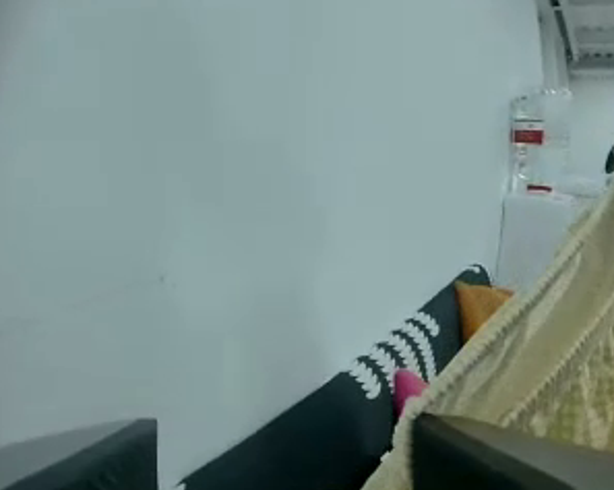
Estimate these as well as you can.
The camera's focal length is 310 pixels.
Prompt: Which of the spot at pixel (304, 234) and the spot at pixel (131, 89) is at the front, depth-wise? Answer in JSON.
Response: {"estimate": "spot at pixel (131, 89)"}

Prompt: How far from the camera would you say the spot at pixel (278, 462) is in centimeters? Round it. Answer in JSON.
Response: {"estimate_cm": 46}

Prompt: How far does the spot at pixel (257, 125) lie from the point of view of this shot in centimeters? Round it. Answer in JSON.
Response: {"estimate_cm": 41}

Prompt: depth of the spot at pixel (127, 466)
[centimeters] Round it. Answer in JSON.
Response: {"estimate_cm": 6}

